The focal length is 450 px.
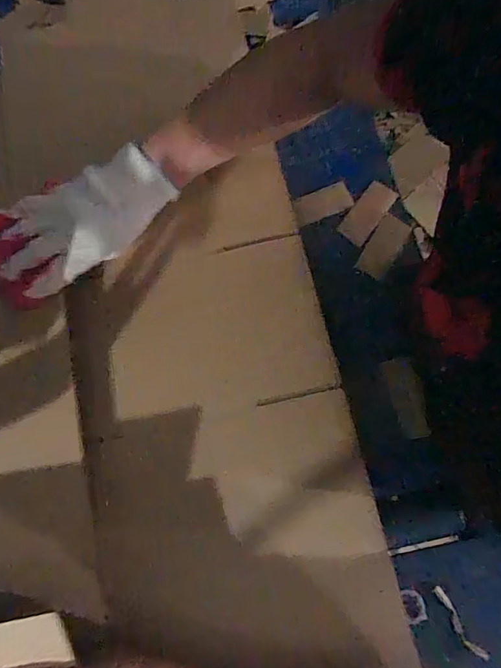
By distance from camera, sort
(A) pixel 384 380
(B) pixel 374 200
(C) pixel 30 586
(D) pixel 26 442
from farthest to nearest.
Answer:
(B) pixel 374 200
(A) pixel 384 380
(D) pixel 26 442
(C) pixel 30 586

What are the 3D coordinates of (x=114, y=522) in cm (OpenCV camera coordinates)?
(-10.9, 15.1, 35.6)

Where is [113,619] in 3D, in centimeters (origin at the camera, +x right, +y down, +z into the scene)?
(-9.8, 20.5, 32.0)

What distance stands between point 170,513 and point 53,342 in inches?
7.01

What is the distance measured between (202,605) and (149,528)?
0.231 ft

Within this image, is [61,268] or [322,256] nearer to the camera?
[61,268]

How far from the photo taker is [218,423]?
0.400 m

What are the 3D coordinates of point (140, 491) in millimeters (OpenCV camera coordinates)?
(-91, 131, 370)

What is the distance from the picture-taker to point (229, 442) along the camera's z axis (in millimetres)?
395

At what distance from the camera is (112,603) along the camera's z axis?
0.327m

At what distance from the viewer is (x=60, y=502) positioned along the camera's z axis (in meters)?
0.357

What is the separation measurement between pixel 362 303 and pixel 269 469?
0.209 metres

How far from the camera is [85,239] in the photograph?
0.382 m

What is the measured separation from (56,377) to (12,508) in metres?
0.109

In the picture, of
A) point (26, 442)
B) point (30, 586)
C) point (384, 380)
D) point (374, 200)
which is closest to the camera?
point (30, 586)

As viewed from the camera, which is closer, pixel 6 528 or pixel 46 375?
pixel 6 528

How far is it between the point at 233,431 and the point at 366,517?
0.435 feet

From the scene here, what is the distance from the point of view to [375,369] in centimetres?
47.1

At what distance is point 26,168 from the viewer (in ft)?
2.301

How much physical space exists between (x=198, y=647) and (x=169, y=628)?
25 mm

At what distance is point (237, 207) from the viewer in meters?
0.489

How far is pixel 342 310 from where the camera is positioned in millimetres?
488
